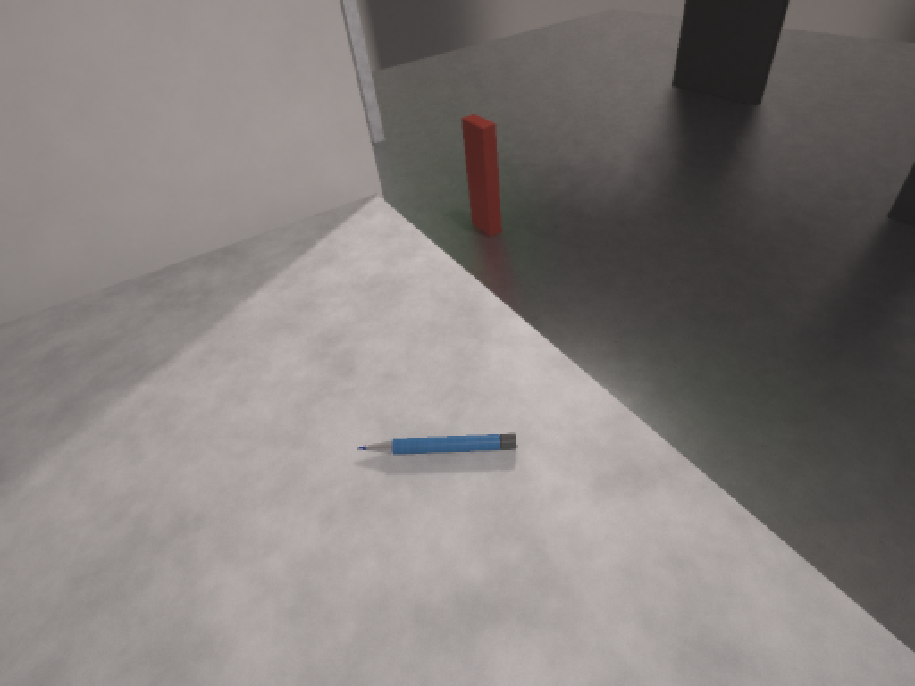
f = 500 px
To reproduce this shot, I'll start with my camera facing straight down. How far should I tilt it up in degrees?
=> 48
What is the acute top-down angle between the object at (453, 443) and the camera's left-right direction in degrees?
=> 2
